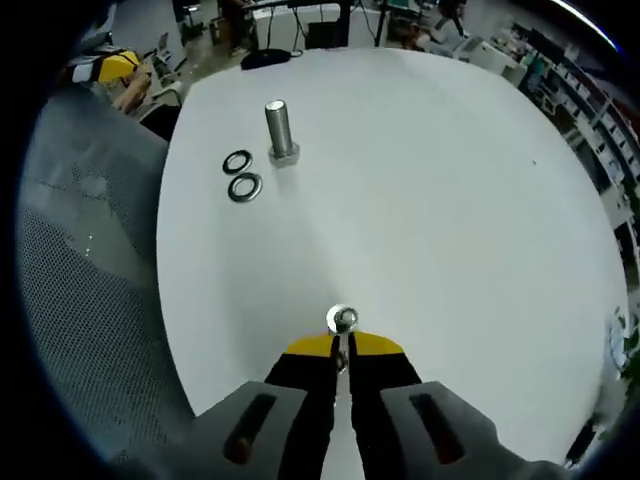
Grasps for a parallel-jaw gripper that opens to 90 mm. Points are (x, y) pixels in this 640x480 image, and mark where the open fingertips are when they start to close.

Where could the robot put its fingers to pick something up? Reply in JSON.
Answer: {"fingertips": [[262, 132], [297, 129]]}

